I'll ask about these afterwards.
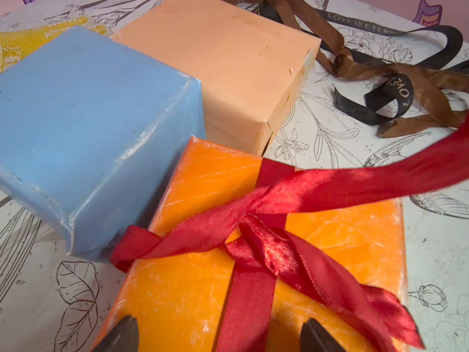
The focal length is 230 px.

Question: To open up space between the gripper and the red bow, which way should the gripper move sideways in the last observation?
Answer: Left

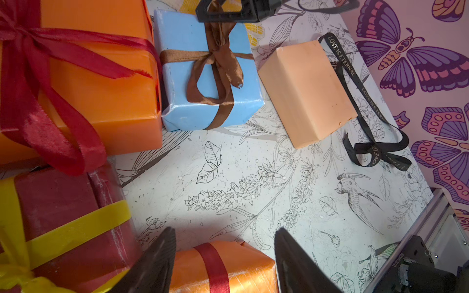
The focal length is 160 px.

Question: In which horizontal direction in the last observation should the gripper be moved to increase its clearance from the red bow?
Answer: Right

